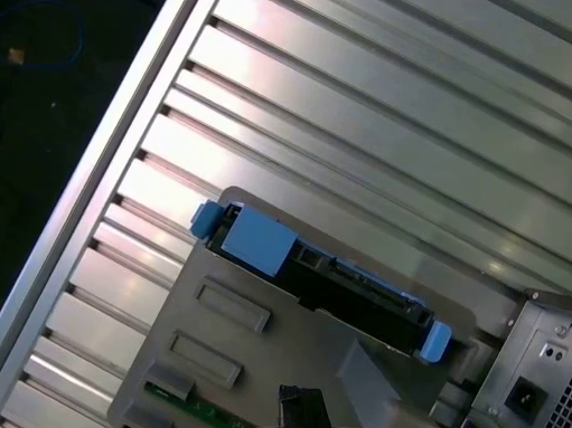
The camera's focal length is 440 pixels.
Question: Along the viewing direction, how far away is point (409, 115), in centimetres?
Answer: 34.8 centimeters.

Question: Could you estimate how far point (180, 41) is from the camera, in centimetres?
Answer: 34.8 centimeters.

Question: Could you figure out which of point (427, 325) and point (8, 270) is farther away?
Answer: Point (8, 270).

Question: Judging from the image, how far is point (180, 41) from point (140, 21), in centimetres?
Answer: 97.6 centimeters.

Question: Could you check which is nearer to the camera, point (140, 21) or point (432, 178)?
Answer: Point (432, 178).

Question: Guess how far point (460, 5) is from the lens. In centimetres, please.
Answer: 35.1 centimeters.

